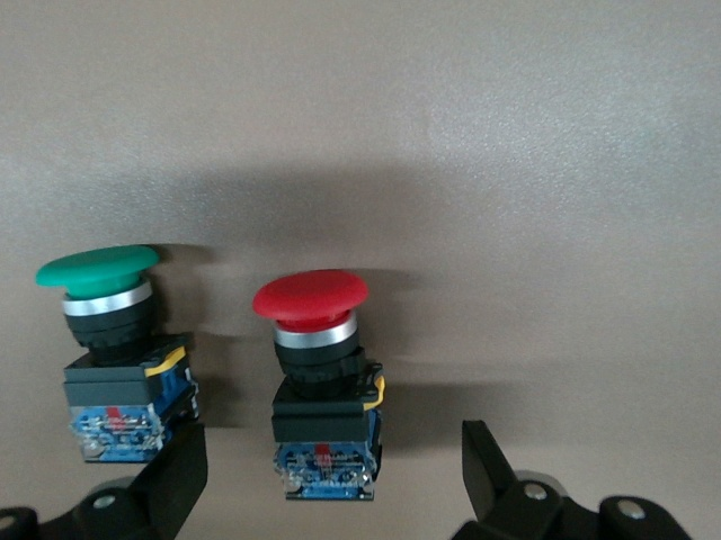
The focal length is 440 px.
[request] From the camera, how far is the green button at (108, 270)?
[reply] 0.149 metres
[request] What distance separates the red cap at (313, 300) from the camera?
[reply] 0.141 metres
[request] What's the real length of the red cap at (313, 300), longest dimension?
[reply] 0.039 metres
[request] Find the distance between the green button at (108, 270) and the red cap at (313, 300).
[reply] 0.073 metres
